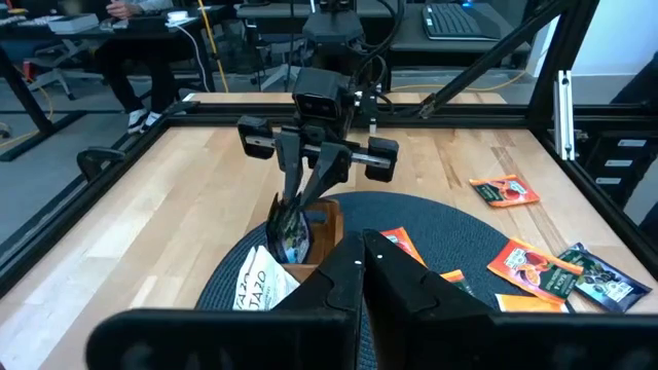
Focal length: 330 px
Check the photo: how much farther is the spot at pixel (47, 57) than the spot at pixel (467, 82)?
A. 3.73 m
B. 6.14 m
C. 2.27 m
C
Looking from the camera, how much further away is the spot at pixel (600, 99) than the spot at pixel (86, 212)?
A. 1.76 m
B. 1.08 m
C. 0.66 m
A
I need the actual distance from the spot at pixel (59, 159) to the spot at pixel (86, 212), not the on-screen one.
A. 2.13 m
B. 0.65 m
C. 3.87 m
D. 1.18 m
A
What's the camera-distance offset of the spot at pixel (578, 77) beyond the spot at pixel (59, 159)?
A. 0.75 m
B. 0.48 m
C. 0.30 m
B
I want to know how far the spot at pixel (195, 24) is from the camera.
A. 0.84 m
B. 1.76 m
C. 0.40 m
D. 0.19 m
B
